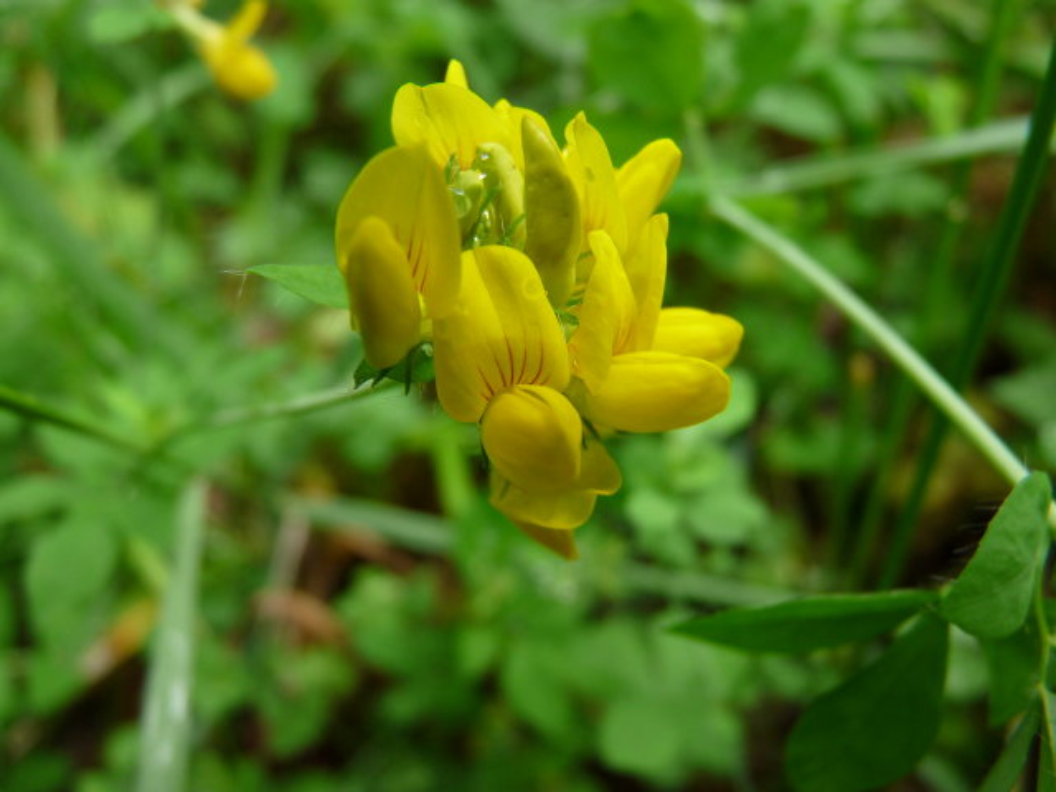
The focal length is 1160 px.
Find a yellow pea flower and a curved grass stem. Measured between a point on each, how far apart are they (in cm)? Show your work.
Yellow pea flower: pixel (520, 395), depth ≈ 5.8 cm
Curved grass stem: pixel (878, 335), depth ≈ 7.9 cm
Offset across the image ≈ 2.5 cm
Depth offset = 7.9 − 5.8 = 2.1 cm
Straight-line distance = √(offset across the image² + depth offset²) = √(2.5² + 2.1²) = 3.3 cm
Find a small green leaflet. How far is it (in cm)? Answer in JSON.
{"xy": [809, 621], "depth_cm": 6.1}
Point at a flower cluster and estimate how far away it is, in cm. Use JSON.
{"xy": [528, 294], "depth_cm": 5.6}
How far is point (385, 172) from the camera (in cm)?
5.4
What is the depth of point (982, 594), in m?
0.056
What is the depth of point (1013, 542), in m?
0.056
